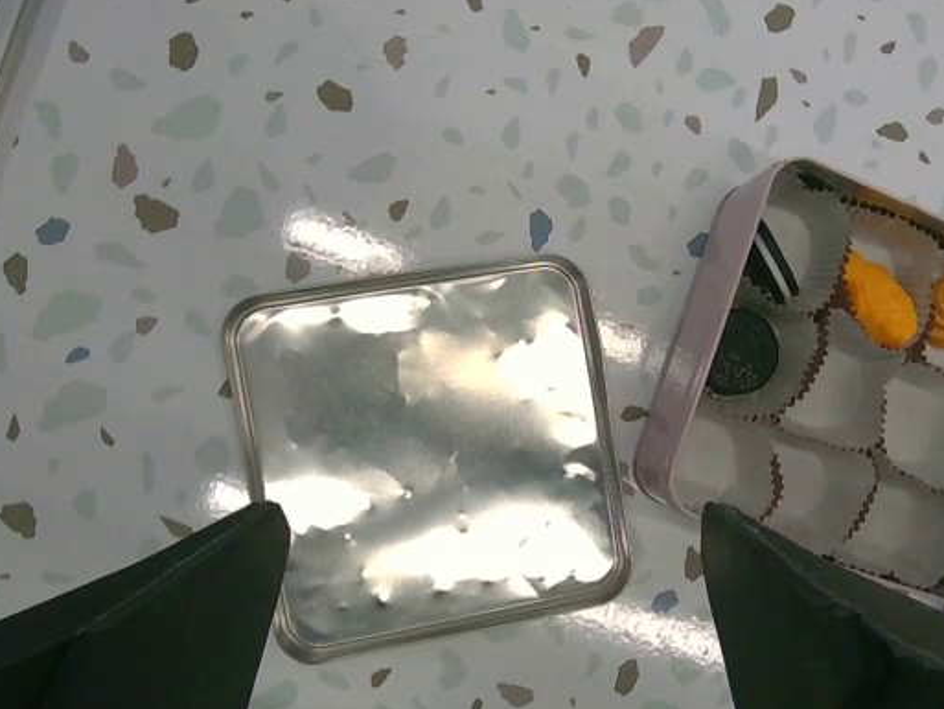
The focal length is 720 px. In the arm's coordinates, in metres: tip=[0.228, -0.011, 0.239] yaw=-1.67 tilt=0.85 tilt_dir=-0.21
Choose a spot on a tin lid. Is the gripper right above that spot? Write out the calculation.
Tin lid: pixel (422, 411)
Going straight down, the gripper lands at: (454, 446)
Error right in the image ≈ -0.017 m
Error up in the image ≈ 0.018 m
Image right, in the arm's axes = (cos(yaw), sin(yaw)) = (cos(-1.67), sin(-1.67)) = (-0.099, -0.995)
Image up, in the arm's axes = (-sin(yaw), cos(yaw)) = (0.995, -0.099)
Move = error right × image right + error up × image up = -0.017 × (-0.099, -0.995) + 0.018 × (0.995, -0.099) = (0.020, 0.015) m
Goal = tip + move = (0.228, -0.011) + (0.020, 0.015) = (0.248, 0.004) m
Distance to move = √(0.020² + 0.015²) = 0.025 m
Lined up (within 0.02 m)? 0.025 ≥ 0.02, so no
